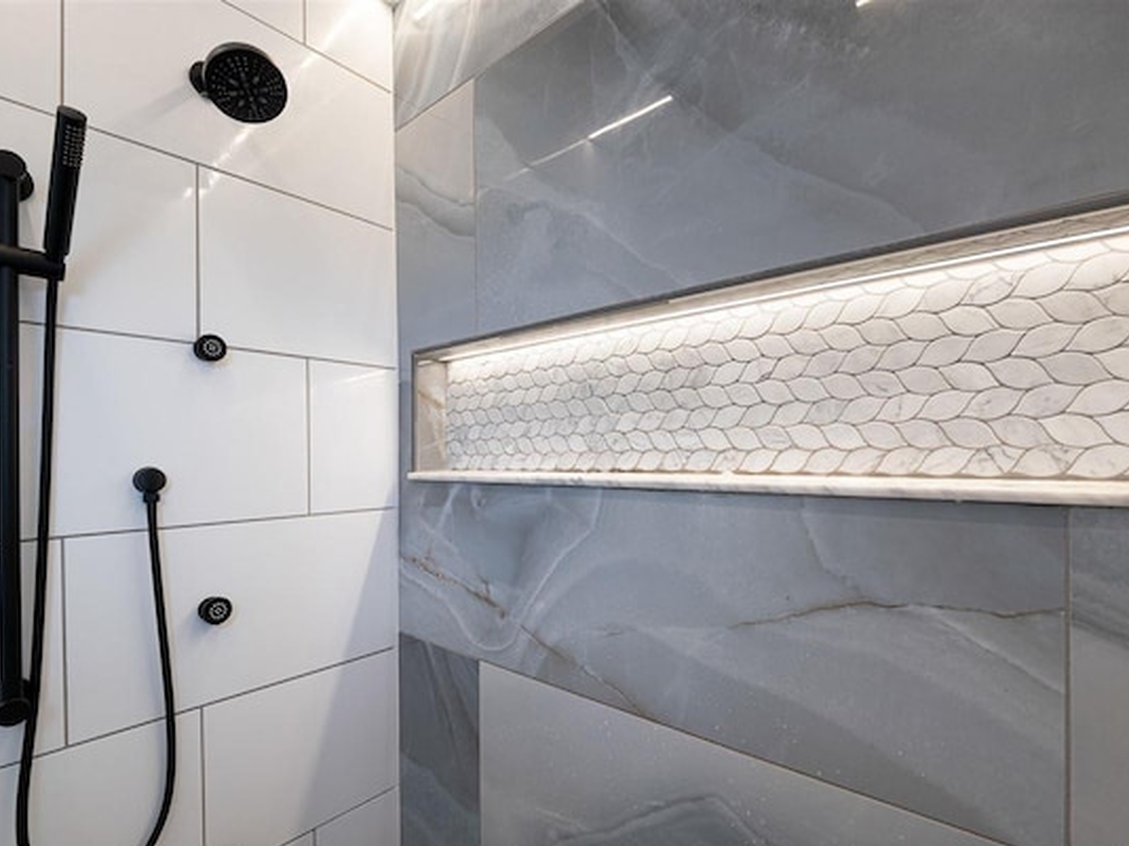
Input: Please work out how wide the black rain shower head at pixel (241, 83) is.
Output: Edge to edge, the black rain shower head at pixel (241, 83) spans 14.7 cm.
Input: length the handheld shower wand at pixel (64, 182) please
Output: The maximum extent of the handheld shower wand at pixel (64, 182) is roughly 18.4 cm.
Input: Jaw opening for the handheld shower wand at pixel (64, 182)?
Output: A gripper closing on the handheld shower wand at pixel (64, 182) needs an opening of about 3.3 cm.
